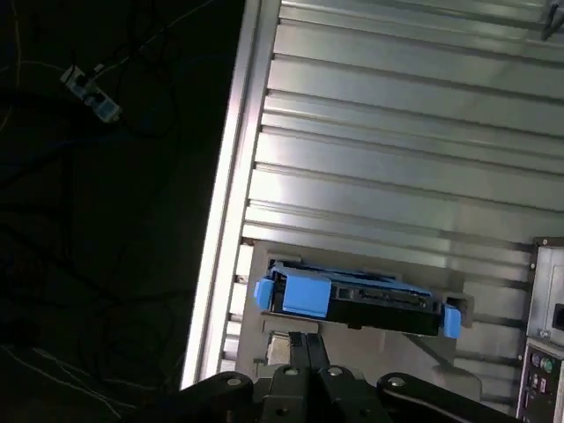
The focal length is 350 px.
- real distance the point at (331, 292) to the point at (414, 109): 25.3 centimetres.
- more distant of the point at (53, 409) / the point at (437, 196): The point at (53, 409).
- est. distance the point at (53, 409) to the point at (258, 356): 124.1 centimetres.
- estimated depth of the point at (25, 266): 117.9 centimetres.
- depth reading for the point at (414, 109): 36.8 centimetres.
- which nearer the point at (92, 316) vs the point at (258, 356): The point at (258, 356).
